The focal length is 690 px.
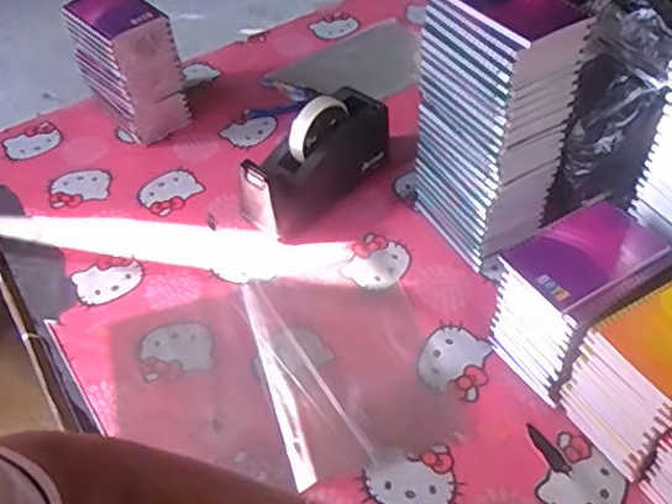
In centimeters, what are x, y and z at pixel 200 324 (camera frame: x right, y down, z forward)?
(-14.9, 8.0, 76.6)

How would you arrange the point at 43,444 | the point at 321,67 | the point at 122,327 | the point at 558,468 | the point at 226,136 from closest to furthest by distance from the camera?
the point at 43,444 < the point at 558,468 < the point at 122,327 < the point at 226,136 < the point at 321,67

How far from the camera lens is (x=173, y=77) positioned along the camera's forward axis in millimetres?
970

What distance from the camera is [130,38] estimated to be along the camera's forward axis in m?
0.891

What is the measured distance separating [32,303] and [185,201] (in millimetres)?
225

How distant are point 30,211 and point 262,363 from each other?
0.418 m

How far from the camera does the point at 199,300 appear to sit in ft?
2.597

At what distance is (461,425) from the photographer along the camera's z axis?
670 mm

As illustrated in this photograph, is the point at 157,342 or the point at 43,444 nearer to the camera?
the point at 43,444

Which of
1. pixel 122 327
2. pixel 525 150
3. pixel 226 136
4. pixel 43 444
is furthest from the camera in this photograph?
pixel 226 136

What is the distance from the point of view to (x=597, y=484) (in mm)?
620

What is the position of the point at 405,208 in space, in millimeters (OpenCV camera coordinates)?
(88, -56, 881)

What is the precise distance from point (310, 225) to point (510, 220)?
0.237 metres

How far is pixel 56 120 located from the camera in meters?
1.047

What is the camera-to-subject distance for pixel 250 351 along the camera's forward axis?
729 mm

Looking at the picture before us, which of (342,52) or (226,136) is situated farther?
(342,52)

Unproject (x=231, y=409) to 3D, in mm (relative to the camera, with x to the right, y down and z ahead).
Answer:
(-102, 154, 680)

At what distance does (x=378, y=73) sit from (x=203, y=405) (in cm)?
64.3

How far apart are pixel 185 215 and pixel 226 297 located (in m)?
0.159

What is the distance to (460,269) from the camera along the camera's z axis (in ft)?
2.618

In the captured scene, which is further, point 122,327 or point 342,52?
point 342,52

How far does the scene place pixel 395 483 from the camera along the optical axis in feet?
2.066

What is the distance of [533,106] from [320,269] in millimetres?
302
